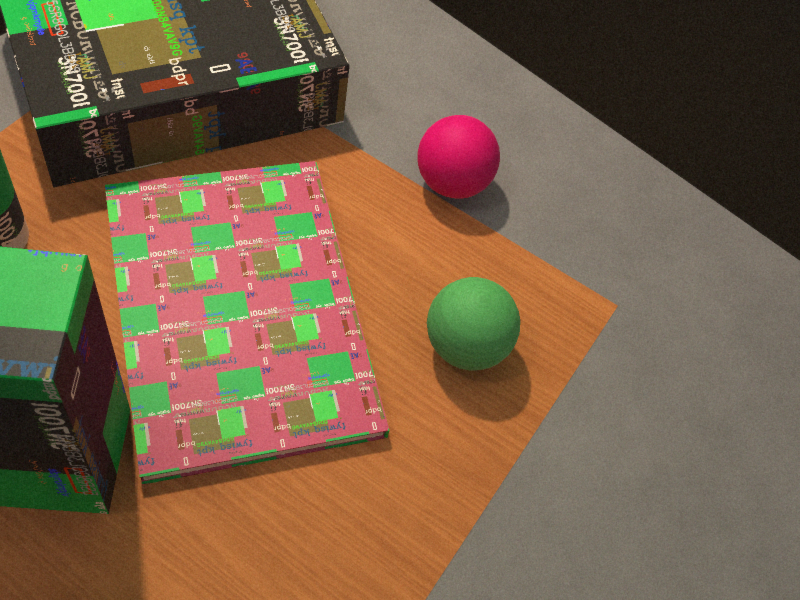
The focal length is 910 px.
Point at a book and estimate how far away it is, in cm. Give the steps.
Location: (237, 321)
Endpoints: (123, 334), (351, 291)
Apparent size = √((351 - 123)² + (334 - 291)²) = 232 px
Physical size ≈ 14.0 cm
Depth = focal length · physical size / apparent size = 910 · 14.0 / 232 = 54.9 cm
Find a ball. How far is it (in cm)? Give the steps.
Location: (458, 156)
Endpoints: (458, 115), (458, 198)
Apparent size = 198 - 115 = 83 px
Physical size ≈ 5.5 cm
Depth = focal length · physical size / apparent size = 910 · 5.5 / 83 = 60.3 cm
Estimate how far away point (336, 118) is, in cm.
66.0
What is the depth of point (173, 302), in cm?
55.5
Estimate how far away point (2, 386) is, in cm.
36.7
